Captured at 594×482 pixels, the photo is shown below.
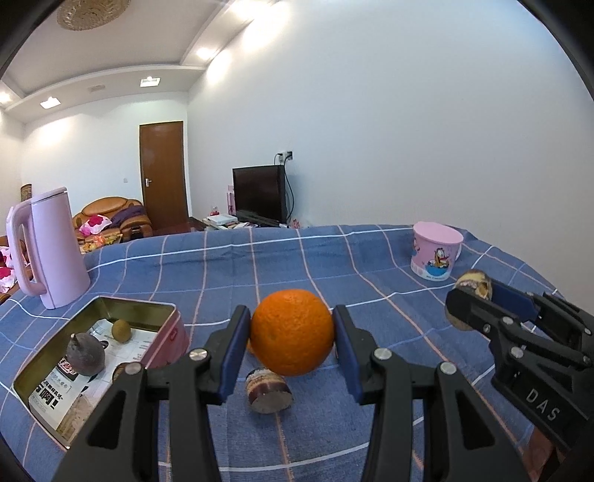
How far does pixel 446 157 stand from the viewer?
808mm

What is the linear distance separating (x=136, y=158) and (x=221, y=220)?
2718mm

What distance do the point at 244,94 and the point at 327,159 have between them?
1392 millimetres

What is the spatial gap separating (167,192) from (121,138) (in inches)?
57.88

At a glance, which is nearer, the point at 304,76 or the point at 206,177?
the point at 304,76

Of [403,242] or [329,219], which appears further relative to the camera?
[329,219]

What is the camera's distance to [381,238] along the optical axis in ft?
1.428

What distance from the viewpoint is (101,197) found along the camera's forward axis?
9.380 ft

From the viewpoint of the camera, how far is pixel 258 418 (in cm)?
14.8

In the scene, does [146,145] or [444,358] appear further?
[146,145]

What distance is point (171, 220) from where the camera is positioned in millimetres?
3960

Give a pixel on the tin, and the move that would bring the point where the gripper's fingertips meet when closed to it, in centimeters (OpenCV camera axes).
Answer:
[167,322], offset (-12.1, 3.3, 6.3)

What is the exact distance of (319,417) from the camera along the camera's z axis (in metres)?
0.148

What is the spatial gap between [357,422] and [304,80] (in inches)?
72.48

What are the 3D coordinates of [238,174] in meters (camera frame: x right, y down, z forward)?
(-0.493, -0.746, 2.011)

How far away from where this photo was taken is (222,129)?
2.443m

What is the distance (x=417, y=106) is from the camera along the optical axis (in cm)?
82.7

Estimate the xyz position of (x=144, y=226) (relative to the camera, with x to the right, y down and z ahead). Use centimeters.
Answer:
(-208.9, -38.5, 275.8)
